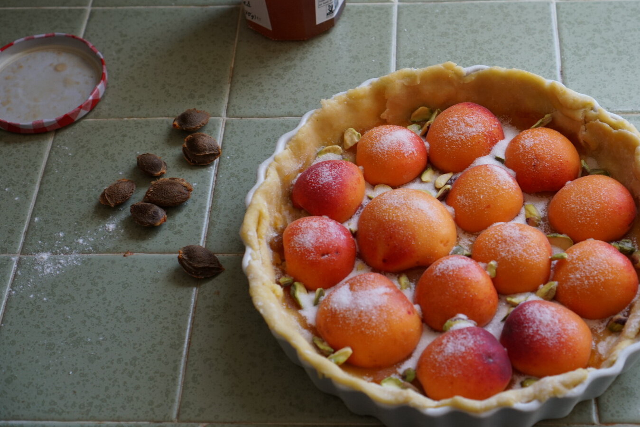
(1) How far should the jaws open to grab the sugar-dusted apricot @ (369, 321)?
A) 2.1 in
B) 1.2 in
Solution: A)
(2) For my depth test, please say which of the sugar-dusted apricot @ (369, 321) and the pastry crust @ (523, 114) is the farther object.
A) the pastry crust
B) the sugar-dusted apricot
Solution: A)
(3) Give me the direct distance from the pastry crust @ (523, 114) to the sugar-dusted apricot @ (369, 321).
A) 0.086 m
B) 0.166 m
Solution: B)
